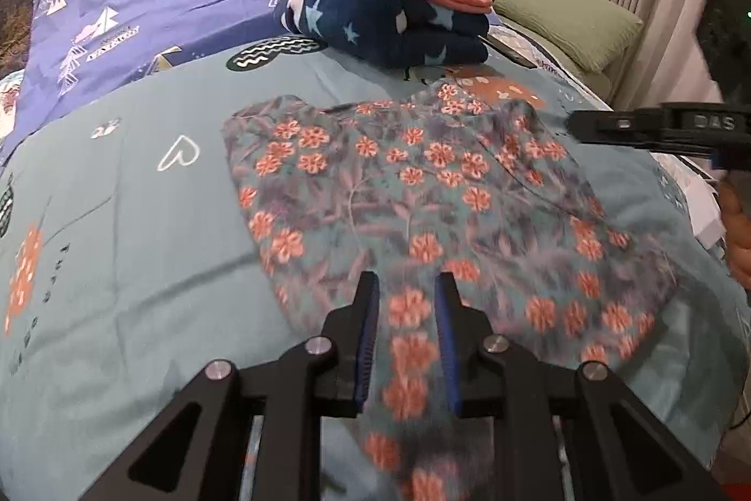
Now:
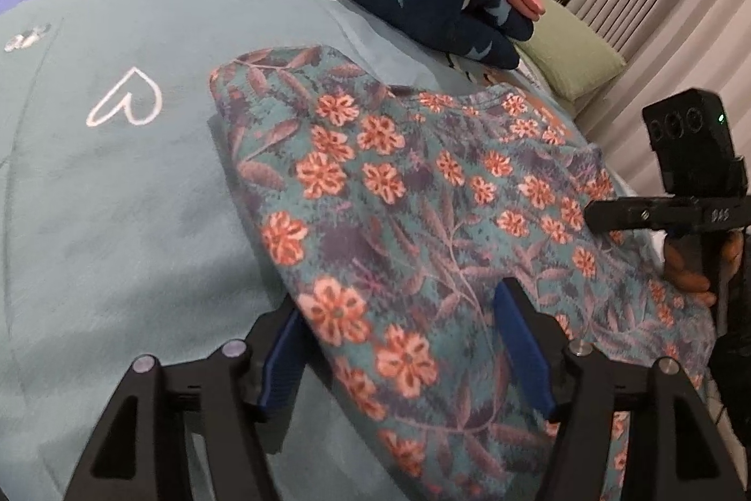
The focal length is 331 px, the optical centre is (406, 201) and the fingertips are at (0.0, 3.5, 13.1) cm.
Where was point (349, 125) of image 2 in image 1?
[294, 136]
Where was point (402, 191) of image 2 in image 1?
[324, 165]
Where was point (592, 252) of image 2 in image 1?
[490, 191]
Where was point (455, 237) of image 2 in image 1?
[359, 186]
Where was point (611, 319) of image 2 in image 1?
[503, 245]
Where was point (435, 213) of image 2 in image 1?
[346, 174]
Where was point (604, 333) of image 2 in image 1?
[489, 253]
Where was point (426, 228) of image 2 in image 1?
[337, 184]
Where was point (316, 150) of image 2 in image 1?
[267, 154]
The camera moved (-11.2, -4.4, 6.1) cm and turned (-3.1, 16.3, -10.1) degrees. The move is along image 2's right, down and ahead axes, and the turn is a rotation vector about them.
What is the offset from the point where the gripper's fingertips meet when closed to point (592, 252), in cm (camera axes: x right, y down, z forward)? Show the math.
In image 1: (490, 191)
Lens distortion: too large to triangulate
Depth ≈ 15.5 cm
Right of the camera ≈ 10.0 cm
Down from the camera ≈ 2.7 cm
From the fingertips = (right, down, depth) - fingertips = (10.0, 2.7, 15.5) - (0.0, 3.5, 13.1) = (10.0, -0.8, 2.4) cm
Between the fingers? no
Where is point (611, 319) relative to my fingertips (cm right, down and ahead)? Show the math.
In image 1: (503, 245)
Lens distortion: too large to triangulate
Depth ≈ 13.5 cm
Right of the camera ≈ 10.3 cm
Down from the camera ≈ 5.9 cm
From the fingertips = (right, down, depth) - fingertips = (10.3, 5.9, 13.5) - (0.0, 3.5, 13.1) = (10.3, 2.4, 0.4) cm
Between the fingers? no
